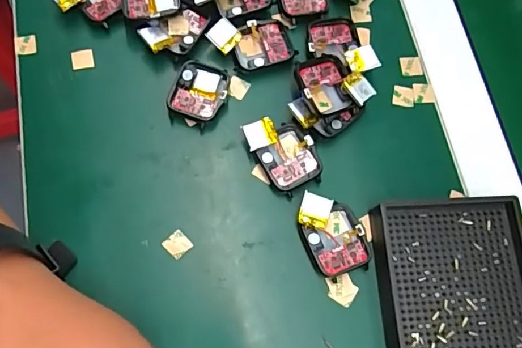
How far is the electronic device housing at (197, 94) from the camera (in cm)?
32.8
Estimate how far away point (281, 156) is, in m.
0.305
